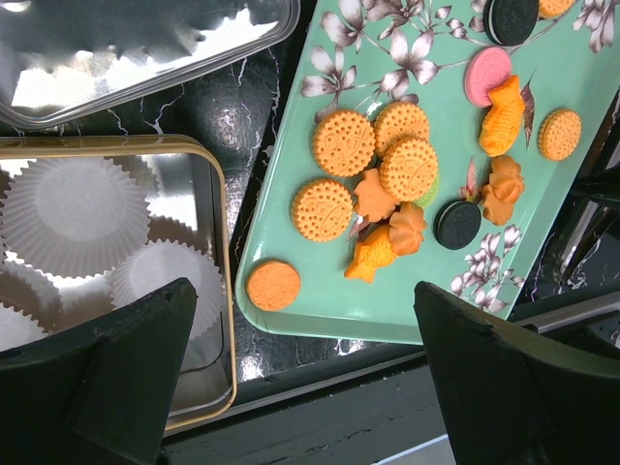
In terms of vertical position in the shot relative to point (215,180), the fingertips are further down.
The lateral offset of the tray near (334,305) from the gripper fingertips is 0.9 inches right.
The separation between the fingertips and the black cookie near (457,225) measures 9.1 inches.
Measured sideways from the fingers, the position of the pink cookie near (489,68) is 5.6 inches right.
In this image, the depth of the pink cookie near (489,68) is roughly 11.8 inches.
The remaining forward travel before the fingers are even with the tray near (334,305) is 3.4 inches.
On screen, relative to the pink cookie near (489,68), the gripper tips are lower.
